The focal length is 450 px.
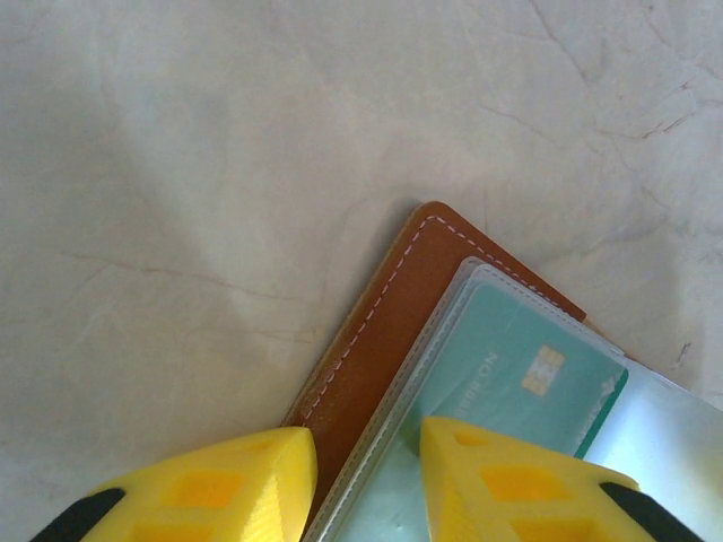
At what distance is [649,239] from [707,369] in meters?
0.07

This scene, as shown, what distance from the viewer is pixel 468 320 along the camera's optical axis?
9.3 cm

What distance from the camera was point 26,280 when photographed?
6.5 cm

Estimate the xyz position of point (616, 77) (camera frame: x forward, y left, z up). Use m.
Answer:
(0.107, -0.063, 0.047)

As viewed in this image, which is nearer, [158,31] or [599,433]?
[158,31]

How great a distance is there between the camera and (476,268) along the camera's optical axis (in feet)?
0.30

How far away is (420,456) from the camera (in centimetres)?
9.2

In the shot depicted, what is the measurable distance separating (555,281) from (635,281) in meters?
0.03

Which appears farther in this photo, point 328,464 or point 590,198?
point 590,198

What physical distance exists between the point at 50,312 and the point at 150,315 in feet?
0.05

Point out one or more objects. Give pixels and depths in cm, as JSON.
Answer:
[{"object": "teal-green card", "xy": [514, 368], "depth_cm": 9.9}, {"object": "card holder", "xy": [379, 339], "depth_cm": 9.0}]

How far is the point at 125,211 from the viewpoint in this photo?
2.71 inches

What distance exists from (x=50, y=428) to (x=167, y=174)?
4.6cm

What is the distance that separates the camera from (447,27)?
0.278ft

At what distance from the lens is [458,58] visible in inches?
3.43

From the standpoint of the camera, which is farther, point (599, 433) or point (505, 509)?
point (599, 433)

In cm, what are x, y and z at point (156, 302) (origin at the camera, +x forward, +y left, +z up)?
(7.4, 3.3, -0.5)

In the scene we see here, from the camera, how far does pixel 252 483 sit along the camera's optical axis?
2.54 inches
